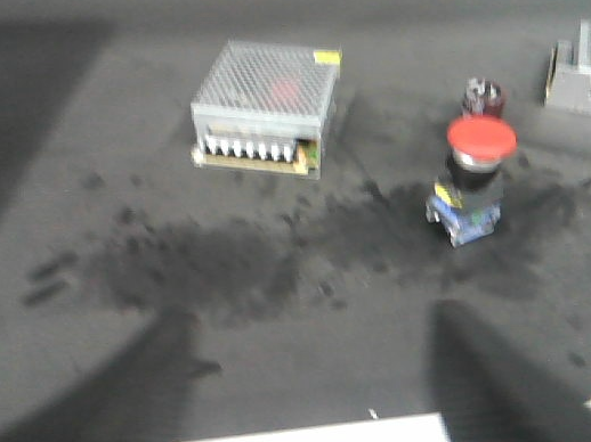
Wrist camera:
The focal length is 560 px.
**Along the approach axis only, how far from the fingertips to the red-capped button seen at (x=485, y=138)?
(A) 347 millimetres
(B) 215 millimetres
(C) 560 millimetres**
B

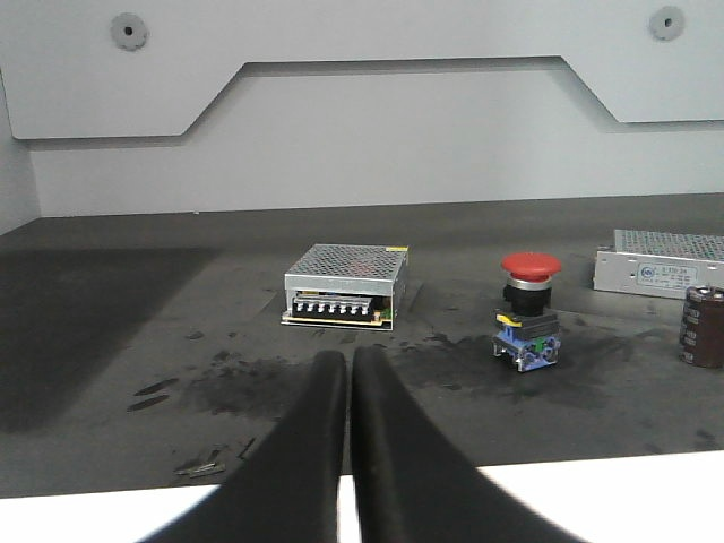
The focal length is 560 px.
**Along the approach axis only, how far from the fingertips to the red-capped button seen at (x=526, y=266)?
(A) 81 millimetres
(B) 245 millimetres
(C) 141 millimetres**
B

